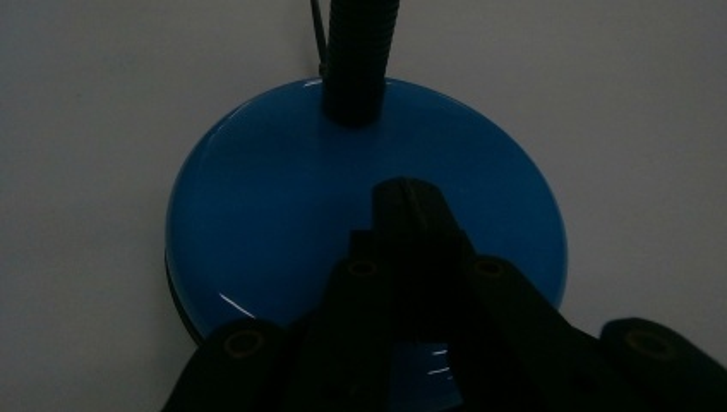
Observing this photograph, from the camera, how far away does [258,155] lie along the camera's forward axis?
130 mm

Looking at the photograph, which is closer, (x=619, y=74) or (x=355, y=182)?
(x=355, y=182)

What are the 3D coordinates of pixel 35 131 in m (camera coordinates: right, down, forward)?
(-0.140, -0.032, 0.158)

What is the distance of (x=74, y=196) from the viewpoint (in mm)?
140

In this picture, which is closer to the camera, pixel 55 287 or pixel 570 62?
pixel 55 287

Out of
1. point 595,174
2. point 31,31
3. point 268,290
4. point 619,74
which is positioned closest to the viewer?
point 268,290

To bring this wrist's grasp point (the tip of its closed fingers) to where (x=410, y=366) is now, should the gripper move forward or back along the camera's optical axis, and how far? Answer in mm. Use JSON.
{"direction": "back", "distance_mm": 29}

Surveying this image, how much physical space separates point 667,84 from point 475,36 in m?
0.13

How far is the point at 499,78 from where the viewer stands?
9.06 inches

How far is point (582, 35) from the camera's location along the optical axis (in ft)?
0.93

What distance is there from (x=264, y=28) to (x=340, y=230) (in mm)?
177

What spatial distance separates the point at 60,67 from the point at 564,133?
266mm

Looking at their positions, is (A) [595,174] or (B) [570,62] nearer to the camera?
(A) [595,174]

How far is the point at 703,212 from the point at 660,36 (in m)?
0.20

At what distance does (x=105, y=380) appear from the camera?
4.05 inches

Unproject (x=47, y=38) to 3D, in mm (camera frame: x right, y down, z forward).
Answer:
(-172, -91, 202)

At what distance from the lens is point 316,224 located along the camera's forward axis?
0.12m

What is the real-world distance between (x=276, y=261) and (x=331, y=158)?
4.4 centimetres

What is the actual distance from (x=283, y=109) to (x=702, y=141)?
0.24 m

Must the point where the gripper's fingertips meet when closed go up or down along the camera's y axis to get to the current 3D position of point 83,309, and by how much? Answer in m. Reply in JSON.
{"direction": "down", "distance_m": 0.026}

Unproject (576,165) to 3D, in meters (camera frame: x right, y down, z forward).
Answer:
(0.109, -0.020, 0.187)

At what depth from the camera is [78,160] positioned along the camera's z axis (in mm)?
151

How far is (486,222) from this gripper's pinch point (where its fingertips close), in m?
0.03

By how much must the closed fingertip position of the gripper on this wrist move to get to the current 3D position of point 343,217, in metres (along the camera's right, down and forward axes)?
(-0.016, -0.003, 0.005)

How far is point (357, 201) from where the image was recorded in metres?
0.12

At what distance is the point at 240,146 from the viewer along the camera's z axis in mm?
132

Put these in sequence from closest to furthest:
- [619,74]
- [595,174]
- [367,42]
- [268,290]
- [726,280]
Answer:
[268,290]
[367,42]
[726,280]
[595,174]
[619,74]
